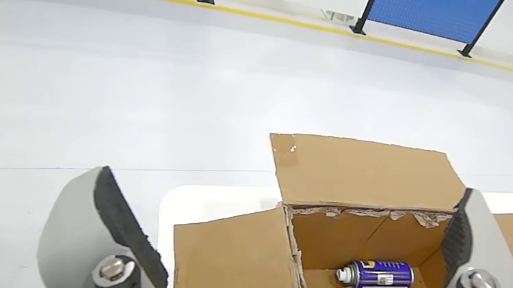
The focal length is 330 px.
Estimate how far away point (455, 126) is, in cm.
258.7
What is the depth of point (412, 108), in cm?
255.6
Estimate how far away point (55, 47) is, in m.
1.722
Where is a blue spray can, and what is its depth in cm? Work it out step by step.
Pixel: (378, 275)
Edge pixels: (335, 275), (414, 276)
Apparent size = sqrt((414 - 335)**2 + (276 - 275)**2) = 79 px
Real size ~ 12.3 cm
Depth = focal length * real size / apparent size = 330 * 12.3 / 79 = 51.4 cm
